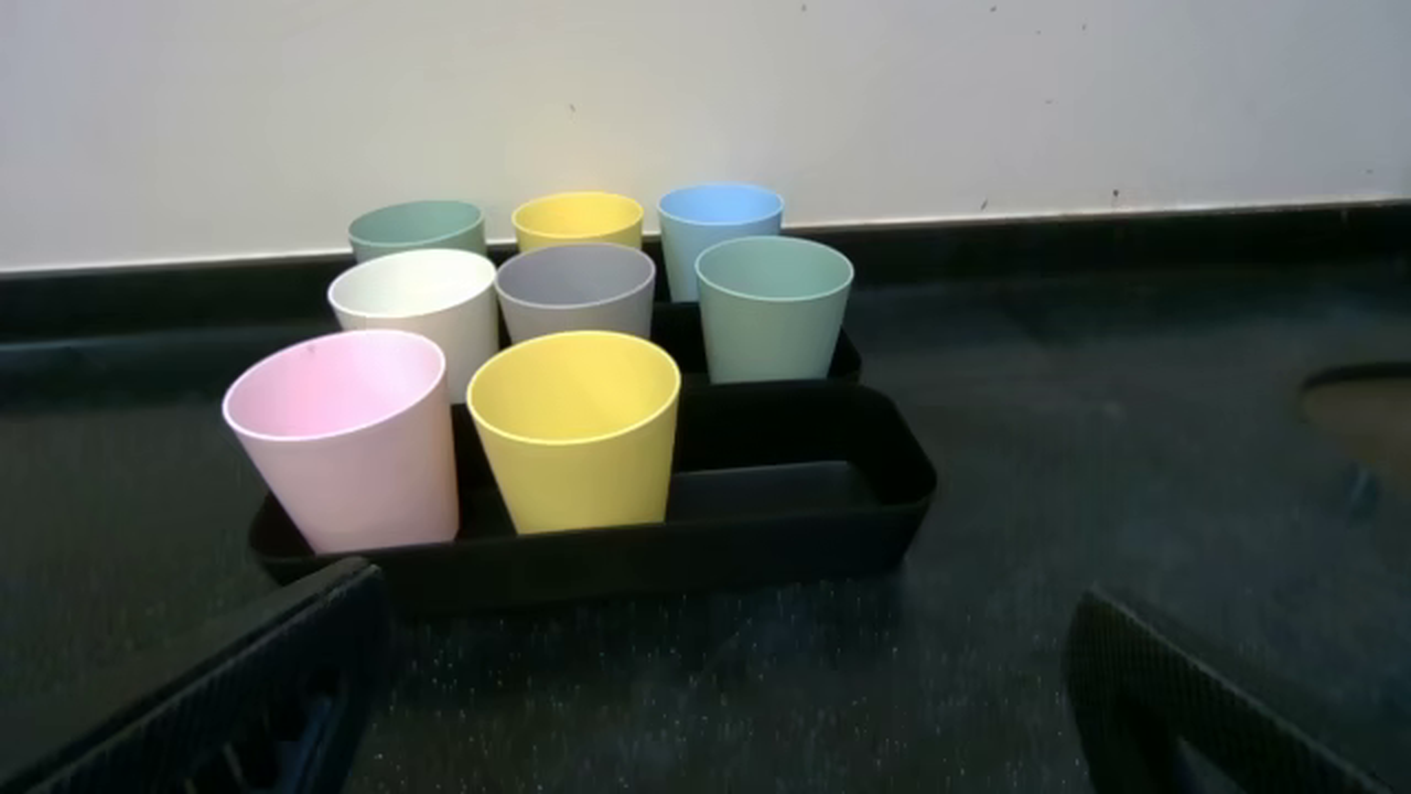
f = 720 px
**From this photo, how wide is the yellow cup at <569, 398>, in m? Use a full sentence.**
The true width of the yellow cup at <569, 398> is 0.066 meters.

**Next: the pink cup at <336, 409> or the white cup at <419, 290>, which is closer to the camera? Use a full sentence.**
Of the pink cup at <336, 409> and the white cup at <419, 290>, the lower depth value goes to the pink cup.

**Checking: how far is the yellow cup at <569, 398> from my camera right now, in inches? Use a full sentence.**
The yellow cup at <569, 398> lies at roughly 11.8 inches from the camera.

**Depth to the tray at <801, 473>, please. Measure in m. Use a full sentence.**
Seen from the camera, the tray at <801, 473> lies at a depth of 0.345 meters.

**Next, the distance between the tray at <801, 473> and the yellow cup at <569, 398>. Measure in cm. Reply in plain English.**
Straight-line distance, the tray at <801, 473> to the yellow cup at <569, 398>: 11.9 centimeters.

